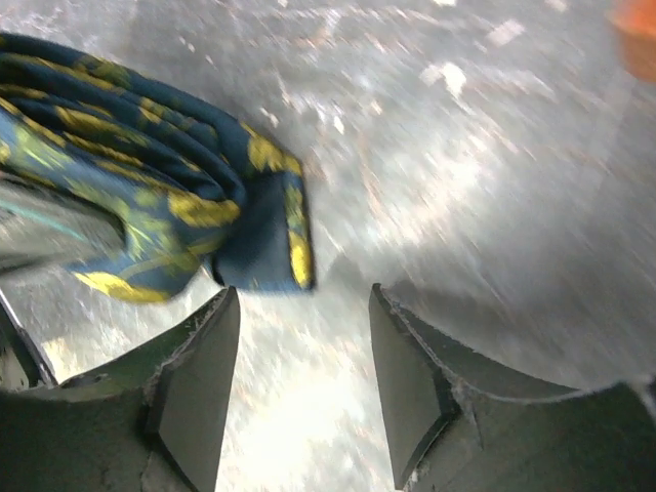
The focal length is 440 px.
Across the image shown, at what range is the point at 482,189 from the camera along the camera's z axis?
13.3 cm

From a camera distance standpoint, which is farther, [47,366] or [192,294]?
[47,366]

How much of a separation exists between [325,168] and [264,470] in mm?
146

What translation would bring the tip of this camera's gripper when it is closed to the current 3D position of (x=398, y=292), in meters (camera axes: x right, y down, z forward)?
(0.032, -0.001, 0.005)

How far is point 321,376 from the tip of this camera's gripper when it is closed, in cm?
4.8

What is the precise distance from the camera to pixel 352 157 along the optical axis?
157 mm

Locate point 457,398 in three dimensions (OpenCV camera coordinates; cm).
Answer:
(1.9, 2.2, 6.6)

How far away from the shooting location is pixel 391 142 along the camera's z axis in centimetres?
14.8

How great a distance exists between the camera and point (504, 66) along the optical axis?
0.409 ft

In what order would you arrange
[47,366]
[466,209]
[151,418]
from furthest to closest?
[47,366] → [466,209] → [151,418]

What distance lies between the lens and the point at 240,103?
185mm

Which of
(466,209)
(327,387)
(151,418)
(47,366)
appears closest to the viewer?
(151,418)

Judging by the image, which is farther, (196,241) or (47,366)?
(47,366)

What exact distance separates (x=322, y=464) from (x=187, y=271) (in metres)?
0.101

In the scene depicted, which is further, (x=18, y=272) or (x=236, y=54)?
(x=236, y=54)

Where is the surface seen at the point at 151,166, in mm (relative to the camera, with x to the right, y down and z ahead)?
(-64, -29, 157)

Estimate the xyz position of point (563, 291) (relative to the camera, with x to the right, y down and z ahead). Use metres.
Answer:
(0.065, 0.013, 0.124)

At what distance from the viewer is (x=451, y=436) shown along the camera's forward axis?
0.217 feet

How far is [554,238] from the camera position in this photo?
124 millimetres

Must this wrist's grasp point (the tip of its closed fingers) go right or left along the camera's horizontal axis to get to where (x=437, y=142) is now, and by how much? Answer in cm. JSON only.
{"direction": "right", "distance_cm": 4.2}

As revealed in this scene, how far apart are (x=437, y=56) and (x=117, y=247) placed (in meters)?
0.121

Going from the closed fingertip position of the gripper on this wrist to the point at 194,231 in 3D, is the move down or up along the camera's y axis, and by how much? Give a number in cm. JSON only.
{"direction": "up", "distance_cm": 2.2}

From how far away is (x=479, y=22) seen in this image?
0.127m

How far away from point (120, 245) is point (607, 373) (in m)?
0.153

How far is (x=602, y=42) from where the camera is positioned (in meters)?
0.111

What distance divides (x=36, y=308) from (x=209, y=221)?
0.940 feet

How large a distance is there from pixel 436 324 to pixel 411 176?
4.9cm
